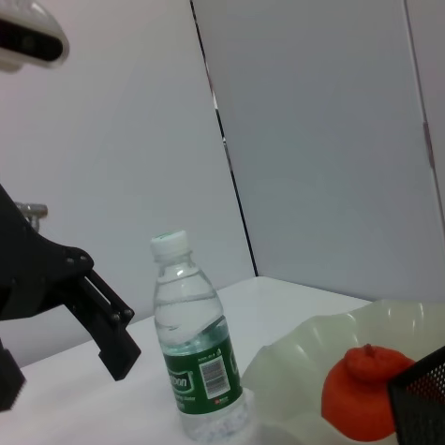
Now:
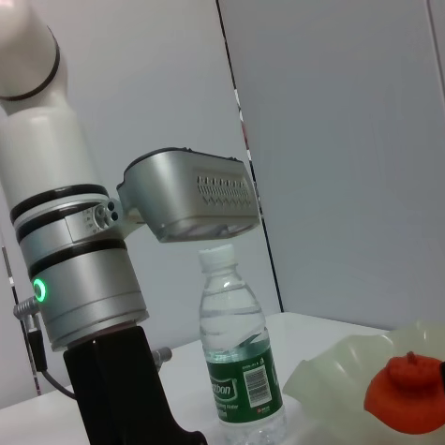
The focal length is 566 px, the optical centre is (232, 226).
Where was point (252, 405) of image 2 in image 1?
[209, 396]
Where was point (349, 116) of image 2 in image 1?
[317, 77]
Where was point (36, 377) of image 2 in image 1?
hidden
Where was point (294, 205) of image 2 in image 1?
[265, 169]
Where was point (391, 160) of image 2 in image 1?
[360, 126]
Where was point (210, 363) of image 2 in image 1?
[166, 355]
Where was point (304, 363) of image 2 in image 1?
[263, 350]
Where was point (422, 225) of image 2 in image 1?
[391, 194]
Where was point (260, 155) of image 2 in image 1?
[229, 115]
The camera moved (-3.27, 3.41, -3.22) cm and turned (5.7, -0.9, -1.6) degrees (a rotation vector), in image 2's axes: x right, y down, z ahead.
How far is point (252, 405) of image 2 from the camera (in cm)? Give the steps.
Same point in image 1: (209, 396)
Lens distortion: small
With the camera's turn undone = (209, 396) rotated by (-5.7, 0.9, 1.6) degrees = (212, 459)
Disparity in y = 459 - 405 = 54 px
Pixels from centre = 459 - 226 = 233 px
Depth = (focal length * move down - pixels from centre * move ahead) / disparity = (566 * 3.41 - 233 * (-3.22)) / 54 = (1930.06 - (-750.26)) / 54 = 2680.32 / 54 = 49.6 cm
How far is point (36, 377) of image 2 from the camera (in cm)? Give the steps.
Same point in image 1: hidden, so can't triangulate
Estimated depth: about 82.1 cm
